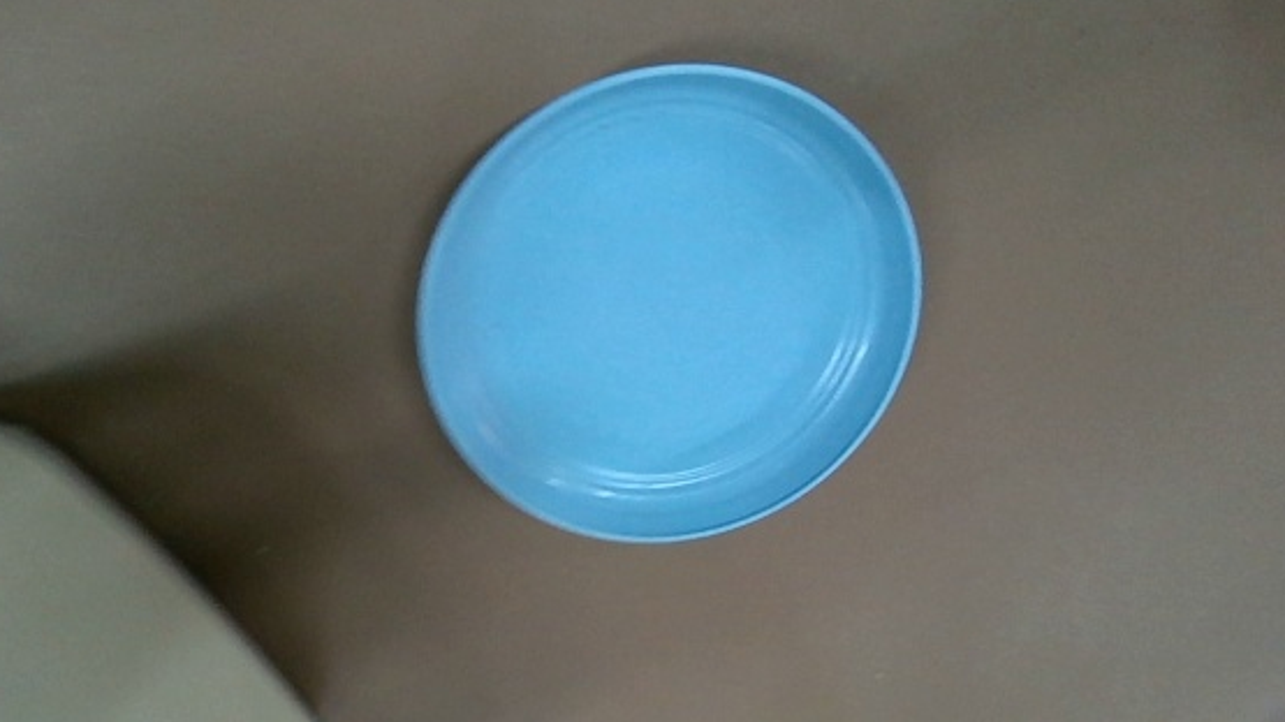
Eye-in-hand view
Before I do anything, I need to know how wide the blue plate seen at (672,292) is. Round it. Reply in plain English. Approximately 8 inches.
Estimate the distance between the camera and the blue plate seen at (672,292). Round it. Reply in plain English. I'd estimate 14 inches.
